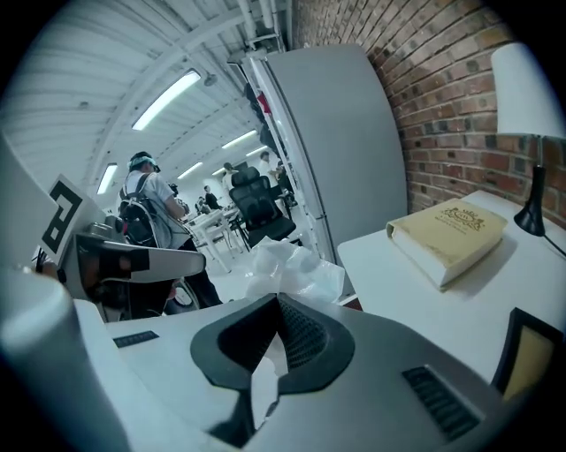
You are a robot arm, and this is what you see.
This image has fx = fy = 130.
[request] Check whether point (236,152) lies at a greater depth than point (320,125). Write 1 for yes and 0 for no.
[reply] 1
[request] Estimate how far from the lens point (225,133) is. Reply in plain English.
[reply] The estimated depth of point (225,133) from the camera is 3.49 meters.
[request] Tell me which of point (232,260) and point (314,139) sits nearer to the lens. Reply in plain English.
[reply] Checking point (232,260) against point (314,139), the one with less depth is point (314,139).
